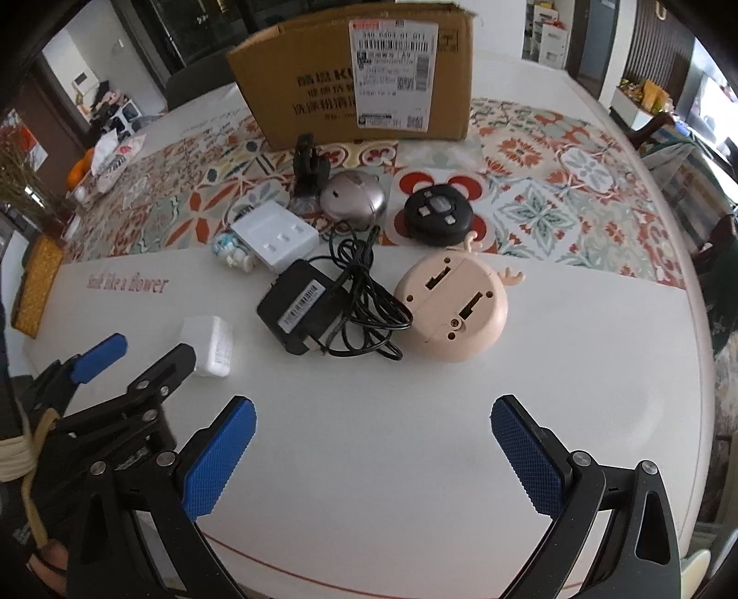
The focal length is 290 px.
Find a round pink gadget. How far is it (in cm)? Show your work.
Pixel: (455, 296)
Endpoints: (415, 265), (499, 337)
Apparent size = sqrt((499 - 415)^2 + (337 - 265)^2) = 111 px
Physical size ≈ 6.6 cm
Distance = focal length * physical size / apparent size = 290 * 6.6 / 111 = 17.2 cm
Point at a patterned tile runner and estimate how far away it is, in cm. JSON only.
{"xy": [557, 192], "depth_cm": 21.8}
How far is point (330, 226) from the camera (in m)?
0.234
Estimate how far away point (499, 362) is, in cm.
17.4
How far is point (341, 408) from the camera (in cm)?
17.9
